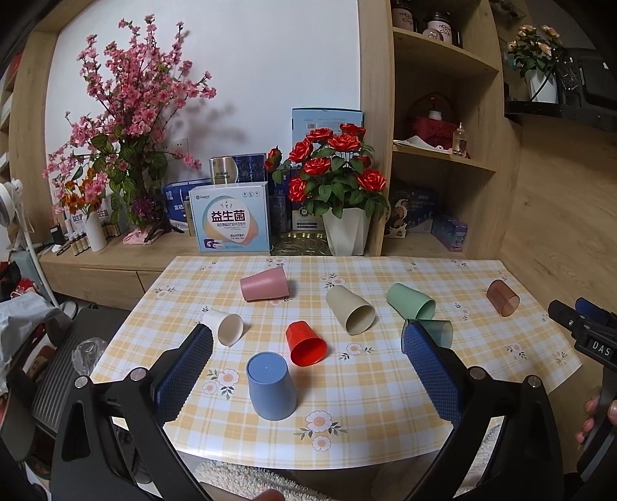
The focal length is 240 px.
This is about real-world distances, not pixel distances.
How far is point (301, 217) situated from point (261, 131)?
0.410 meters

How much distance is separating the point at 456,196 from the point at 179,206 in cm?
122.8

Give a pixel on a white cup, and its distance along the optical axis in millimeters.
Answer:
(224, 326), 417 millimeters

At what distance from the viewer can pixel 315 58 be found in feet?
2.394

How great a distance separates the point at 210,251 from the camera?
0.836m

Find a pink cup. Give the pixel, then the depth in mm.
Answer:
(264, 284), 527 mm

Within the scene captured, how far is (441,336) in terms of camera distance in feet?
1.204

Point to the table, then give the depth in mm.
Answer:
(386,393), 334 mm

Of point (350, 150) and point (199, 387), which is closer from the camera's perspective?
point (199, 387)

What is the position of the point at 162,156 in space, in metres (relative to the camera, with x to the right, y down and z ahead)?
(-0.640, -0.443, 0.843)

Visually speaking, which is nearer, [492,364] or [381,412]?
[381,412]

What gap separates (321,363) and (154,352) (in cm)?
34.1

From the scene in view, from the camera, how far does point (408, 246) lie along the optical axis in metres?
0.871

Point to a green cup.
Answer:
(410, 301)

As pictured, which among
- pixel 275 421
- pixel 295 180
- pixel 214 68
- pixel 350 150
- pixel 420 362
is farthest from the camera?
pixel 214 68

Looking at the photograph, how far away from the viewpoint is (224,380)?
1.164ft

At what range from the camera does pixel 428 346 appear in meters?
0.086

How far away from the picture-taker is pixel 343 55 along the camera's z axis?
0.715 meters

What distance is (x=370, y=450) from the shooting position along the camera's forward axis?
246mm

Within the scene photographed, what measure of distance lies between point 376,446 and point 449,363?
11.69 inches

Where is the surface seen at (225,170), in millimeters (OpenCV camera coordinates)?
(-301, -316, 804)

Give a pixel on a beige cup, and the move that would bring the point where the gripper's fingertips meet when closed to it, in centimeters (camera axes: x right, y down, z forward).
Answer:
[349, 310], offset (8.0, 6.7, 30.4)

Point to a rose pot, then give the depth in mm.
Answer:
(344, 227), 714 mm
